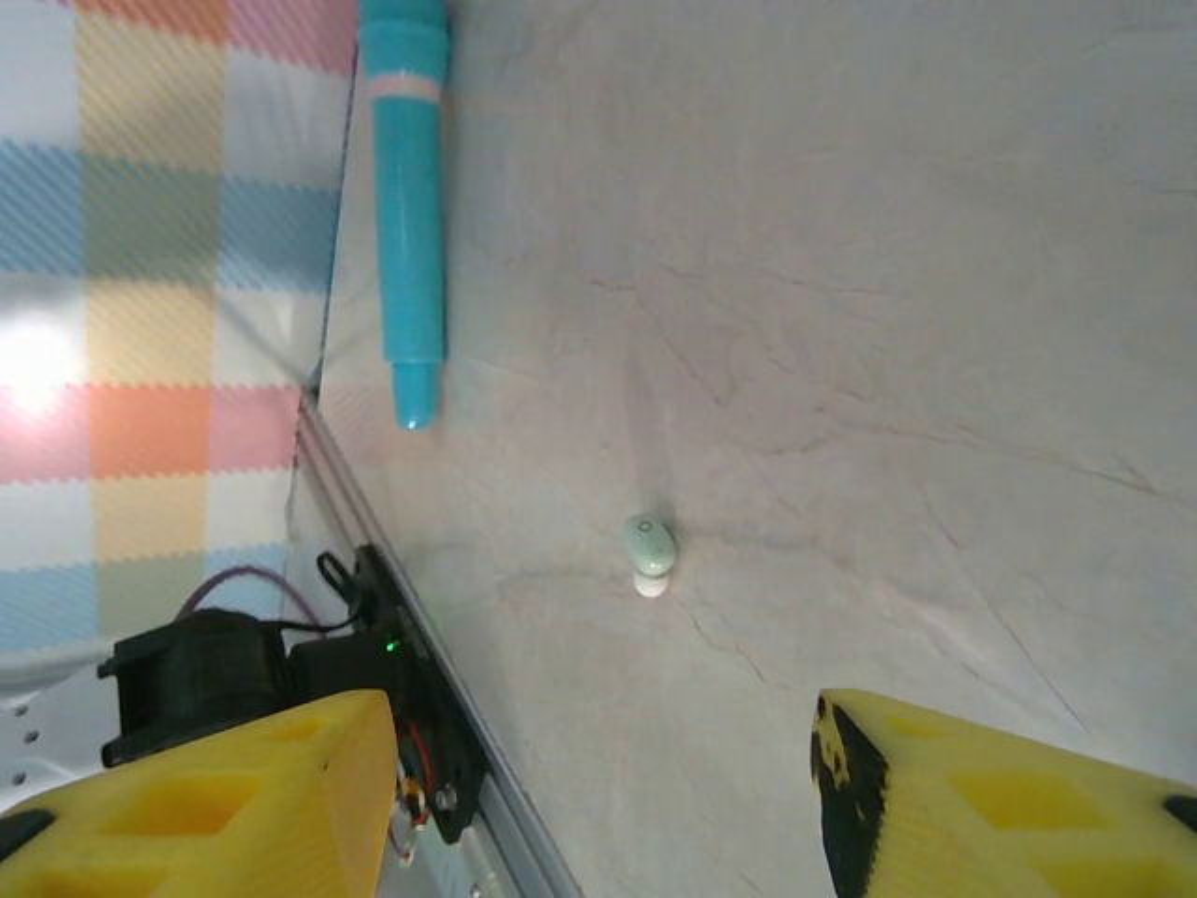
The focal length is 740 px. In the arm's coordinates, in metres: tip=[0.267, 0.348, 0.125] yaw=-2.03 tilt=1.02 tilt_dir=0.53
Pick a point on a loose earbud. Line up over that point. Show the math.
Loose earbud: at (649, 549)
Where the gripper would land: (1014, 619)
Error right in the picture ≈ -0.111 m
Error up in the picture ≈ 0.008 m
Picture right, in the arm's axes = (cos(yaw), sin(yaw)) = (cos(-2.03), sin(-2.03)) = (-0.443, -0.896)
Picture up, in the arm's axes = (-sin(yaw), cos(yaw)) = (0.896, -0.443)
Move = error right * picture right + error up * picture up = -0.111 * (-0.443, -0.896) + 0.008 * (0.896, -0.443) = (0.056, 0.096) m
Target = tip + move = (0.267, 0.348) + (0.056, 0.096) = (0.323, 0.444) m
Distance to move = sqrt(0.056^2 + 0.096^2) = 0.111 m
Lined up already (within 0.02 m)? 0.111 >= 0.02, so no
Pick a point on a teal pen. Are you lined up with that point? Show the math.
Teal pen: at (404, 206)
Where the gripper would land: (1014, 619)
Error right in the picture ≈ -0.276 m
Error up in the picture ≈ 0.169 m
Picture right, in the arm's axes = (cos(yaw), sin(yaw)) = (cos(-2.03), sin(-2.03)) = (-0.443, -0.896)
Picture up, in the arm's axes = (-sin(yaw), cos(yaw)) = (0.896, -0.443)
Move = error right * picture right + error up * picture up = -0.276 * (-0.443, -0.896) + 0.169 * (0.896, -0.443) = (0.274, 0.172) m
Target = tip + move = (0.267, 0.348) + (0.274, 0.172) = (0.541, 0.520) m
Distance to move = sqrt(0.274^2 + 0.172^2) = 0.324 m
Lined up (within 0.02 m)? 0.324 >= 0.02, so no
